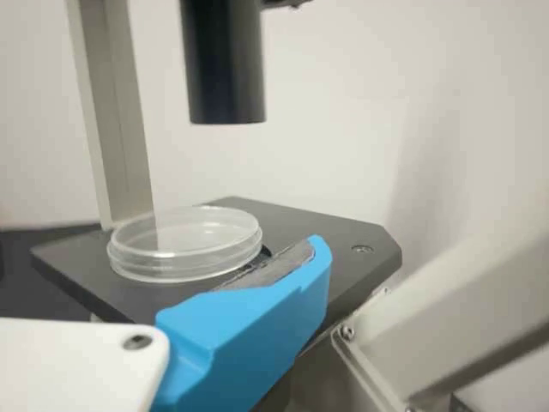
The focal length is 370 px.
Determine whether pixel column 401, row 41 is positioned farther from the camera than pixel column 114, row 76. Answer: yes
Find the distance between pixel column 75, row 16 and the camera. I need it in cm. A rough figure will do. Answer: 27 cm
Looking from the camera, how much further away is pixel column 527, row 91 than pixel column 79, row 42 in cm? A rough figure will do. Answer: 11 cm
